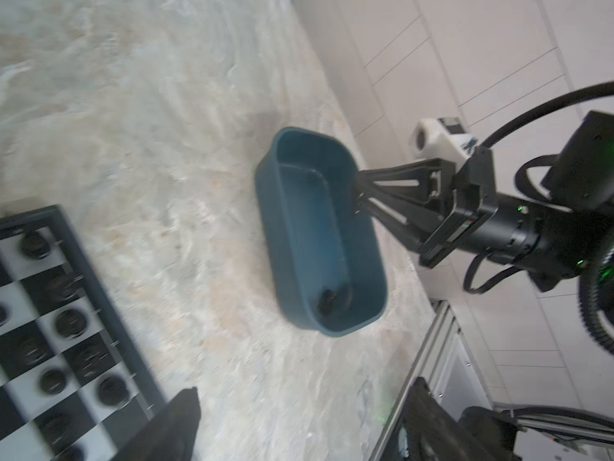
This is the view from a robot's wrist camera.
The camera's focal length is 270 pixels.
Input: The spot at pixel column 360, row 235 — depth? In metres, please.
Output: ~0.425m
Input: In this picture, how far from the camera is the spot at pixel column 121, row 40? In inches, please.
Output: ~12.0in
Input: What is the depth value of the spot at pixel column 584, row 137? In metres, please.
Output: ~0.206m
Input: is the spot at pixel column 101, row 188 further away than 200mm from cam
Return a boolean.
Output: True
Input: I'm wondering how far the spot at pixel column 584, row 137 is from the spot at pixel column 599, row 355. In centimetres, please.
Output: ~54.0cm
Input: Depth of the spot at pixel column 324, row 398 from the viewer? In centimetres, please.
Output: ~34.7cm
